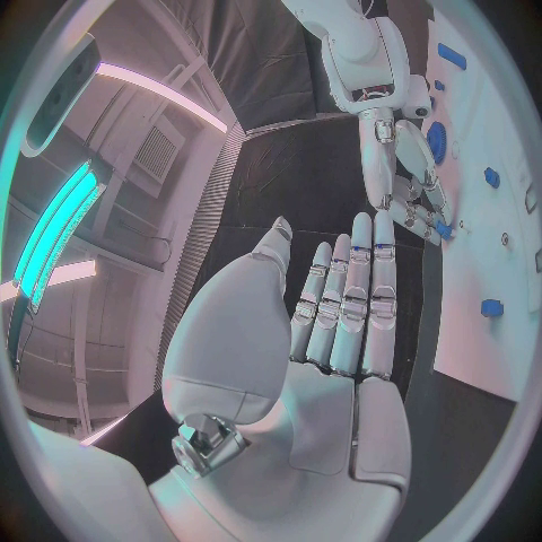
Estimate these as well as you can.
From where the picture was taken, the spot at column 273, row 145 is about 939 mm away.
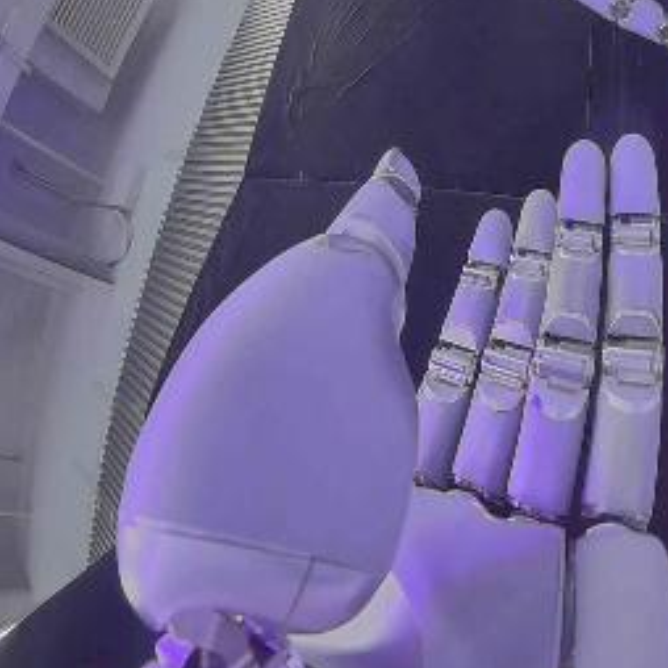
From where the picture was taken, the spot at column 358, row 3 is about 864 mm away.
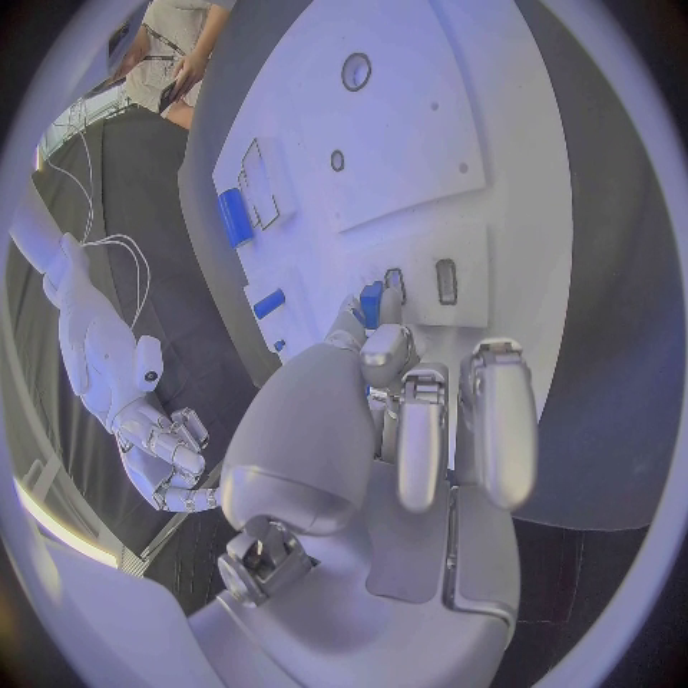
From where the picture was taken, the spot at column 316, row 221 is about 159 mm away.
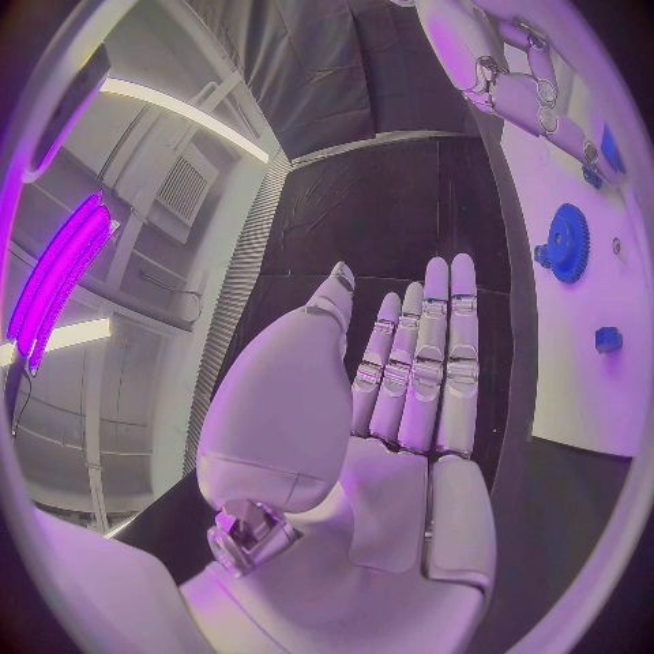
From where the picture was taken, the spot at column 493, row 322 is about 486 mm away.
